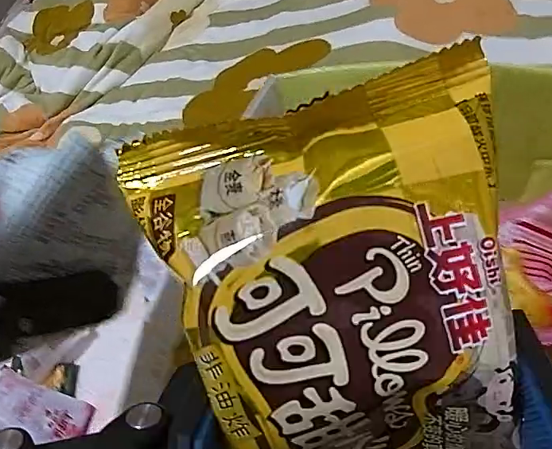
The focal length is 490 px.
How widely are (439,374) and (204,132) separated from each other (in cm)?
6.8

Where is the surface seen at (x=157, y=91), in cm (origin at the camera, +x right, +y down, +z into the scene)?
(-26.6, -28.1, 101.2)

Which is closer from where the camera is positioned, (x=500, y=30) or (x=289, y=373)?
(x=289, y=373)

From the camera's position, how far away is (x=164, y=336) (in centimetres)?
27.3

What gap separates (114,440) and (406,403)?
0.174ft

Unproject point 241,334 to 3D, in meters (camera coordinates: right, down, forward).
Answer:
(-0.006, 0.019, 0.084)

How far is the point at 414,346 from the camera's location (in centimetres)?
8.1

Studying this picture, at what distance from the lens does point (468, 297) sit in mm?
81

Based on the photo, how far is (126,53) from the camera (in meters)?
1.095

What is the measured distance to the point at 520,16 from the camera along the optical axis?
78.6cm

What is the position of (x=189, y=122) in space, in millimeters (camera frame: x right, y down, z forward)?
(-163, -183, 879)

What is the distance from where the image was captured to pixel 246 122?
0.335 feet

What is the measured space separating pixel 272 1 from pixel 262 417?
1.160 m

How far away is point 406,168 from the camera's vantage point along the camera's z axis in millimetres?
87

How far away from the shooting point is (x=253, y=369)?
0.084 meters

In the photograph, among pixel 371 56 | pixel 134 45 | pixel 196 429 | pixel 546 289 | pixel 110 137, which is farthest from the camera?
pixel 134 45

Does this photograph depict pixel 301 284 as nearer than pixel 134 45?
Yes

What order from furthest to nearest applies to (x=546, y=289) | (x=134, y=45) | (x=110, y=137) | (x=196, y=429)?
1. (x=134, y=45)
2. (x=110, y=137)
3. (x=546, y=289)
4. (x=196, y=429)

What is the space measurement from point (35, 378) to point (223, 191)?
41.5cm

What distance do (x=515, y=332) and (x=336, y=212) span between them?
0.046 m

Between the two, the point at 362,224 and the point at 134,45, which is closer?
the point at 362,224

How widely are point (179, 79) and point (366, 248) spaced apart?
3.302ft

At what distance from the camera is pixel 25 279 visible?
0.451 ft
